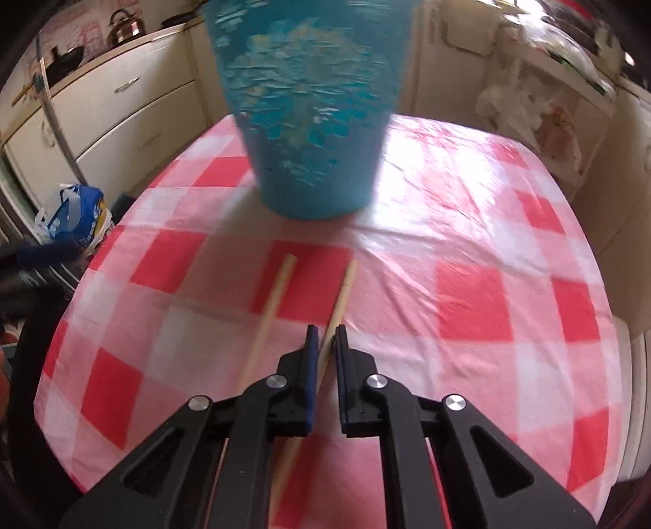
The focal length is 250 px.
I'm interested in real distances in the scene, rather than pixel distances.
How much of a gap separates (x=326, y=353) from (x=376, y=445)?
2.14 inches

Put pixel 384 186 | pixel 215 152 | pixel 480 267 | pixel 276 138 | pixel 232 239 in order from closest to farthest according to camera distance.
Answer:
pixel 276 138 → pixel 480 267 → pixel 232 239 → pixel 384 186 → pixel 215 152

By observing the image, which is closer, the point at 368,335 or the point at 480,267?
the point at 368,335

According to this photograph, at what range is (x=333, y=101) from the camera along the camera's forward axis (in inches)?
4.04

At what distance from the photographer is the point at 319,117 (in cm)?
10.9

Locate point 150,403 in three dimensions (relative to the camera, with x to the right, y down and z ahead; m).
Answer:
(-0.104, 0.077, 0.104)

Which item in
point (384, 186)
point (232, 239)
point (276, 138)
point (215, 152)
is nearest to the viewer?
point (276, 138)

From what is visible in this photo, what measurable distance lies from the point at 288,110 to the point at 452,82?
86.8 centimetres

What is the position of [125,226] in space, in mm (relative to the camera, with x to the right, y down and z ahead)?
(-204, -47, 190)

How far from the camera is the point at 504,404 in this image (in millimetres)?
99

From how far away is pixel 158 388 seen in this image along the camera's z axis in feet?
0.36

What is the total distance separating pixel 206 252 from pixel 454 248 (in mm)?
178

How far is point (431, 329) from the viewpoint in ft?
0.43

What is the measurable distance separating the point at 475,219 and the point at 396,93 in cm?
11.8

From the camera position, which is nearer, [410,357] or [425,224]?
[410,357]

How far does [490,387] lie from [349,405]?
0.303 feet

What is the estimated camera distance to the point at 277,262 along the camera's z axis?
6.29 inches

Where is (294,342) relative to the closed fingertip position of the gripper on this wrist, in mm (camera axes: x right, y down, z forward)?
(-18, 1, 0)

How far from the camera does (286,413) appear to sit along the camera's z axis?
69 mm

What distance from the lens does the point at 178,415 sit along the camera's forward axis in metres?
0.06

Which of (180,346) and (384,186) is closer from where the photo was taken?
(180,346)

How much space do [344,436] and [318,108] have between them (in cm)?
15.9

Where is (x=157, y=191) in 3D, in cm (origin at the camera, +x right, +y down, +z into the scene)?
(-18.6, -8.9, 21.7)

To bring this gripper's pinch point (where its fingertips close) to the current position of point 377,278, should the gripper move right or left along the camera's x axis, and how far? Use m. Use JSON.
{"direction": "right", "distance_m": 0.029}

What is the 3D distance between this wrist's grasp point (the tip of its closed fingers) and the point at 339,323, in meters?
0.01

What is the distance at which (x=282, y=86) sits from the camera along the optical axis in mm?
93

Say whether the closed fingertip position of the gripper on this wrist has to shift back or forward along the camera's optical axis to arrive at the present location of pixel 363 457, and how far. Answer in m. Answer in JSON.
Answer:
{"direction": "back", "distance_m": 0.036}
